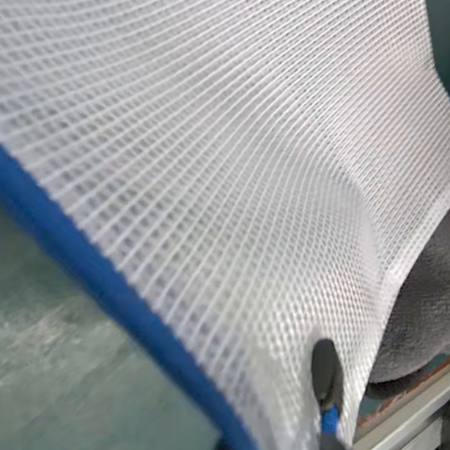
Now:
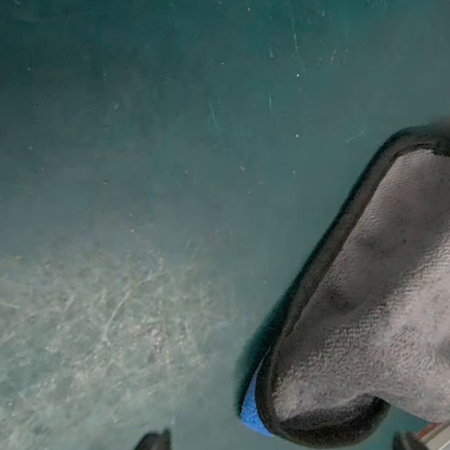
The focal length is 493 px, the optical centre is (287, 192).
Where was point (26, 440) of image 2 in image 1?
[56, 329]
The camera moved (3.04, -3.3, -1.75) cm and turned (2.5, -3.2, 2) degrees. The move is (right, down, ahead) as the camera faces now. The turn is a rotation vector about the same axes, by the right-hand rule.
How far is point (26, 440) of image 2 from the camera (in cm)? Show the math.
Match in image 1: (56, 329)
Lens distortion: small, but non-square pixels can throw off triangulation
Depth: about 17.6 cm
